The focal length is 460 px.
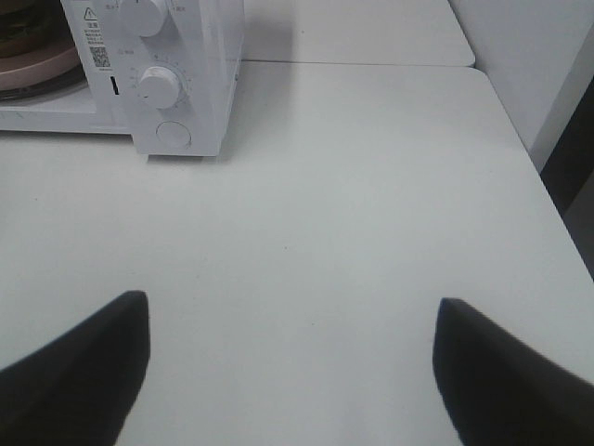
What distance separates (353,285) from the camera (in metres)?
0.420

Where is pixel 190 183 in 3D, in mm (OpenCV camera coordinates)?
(-117, -25, 511)

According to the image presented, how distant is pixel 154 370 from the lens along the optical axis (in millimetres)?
361

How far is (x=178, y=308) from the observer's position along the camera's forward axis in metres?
0.400

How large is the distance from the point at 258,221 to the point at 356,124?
20.6 centimetres

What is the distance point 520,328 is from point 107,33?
442 mm

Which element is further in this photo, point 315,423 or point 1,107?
point 1,107

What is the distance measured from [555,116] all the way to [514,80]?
0.328 feet

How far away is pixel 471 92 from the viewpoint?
0.653 m

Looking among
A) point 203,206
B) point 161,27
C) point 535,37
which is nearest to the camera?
point 161,27

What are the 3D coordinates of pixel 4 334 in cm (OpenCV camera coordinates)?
(-23.8, 10.4, 38.0)

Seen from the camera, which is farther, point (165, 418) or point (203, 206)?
point (203, 206)

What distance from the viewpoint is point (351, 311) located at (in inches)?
15.77

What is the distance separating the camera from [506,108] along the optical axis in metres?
0.628

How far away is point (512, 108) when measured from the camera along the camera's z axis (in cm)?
61.1

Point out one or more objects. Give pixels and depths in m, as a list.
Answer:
- plate (38, 64): 0.524 m
- control panel (199, 55): 0.434 m

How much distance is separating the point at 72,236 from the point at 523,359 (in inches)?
17.63

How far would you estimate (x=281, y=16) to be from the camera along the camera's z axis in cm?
80.6
